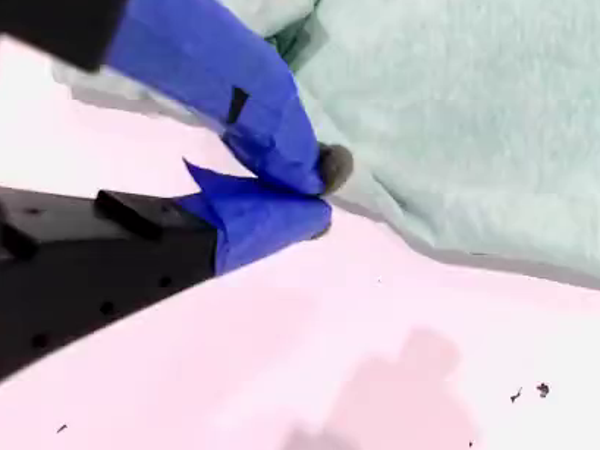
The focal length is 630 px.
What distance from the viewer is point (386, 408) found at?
154 mm

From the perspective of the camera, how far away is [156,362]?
0.204 m

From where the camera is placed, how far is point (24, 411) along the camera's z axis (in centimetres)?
23.5

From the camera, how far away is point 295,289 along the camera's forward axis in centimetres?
17.8

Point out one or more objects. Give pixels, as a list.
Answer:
- tshirt (566,65)

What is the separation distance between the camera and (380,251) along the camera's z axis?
0.536 ft

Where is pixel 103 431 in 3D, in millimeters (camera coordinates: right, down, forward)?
(-60, 72, 210)

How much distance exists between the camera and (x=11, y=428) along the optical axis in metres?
0.236

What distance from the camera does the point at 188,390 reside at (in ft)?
0.634

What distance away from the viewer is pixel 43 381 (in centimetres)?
23.2
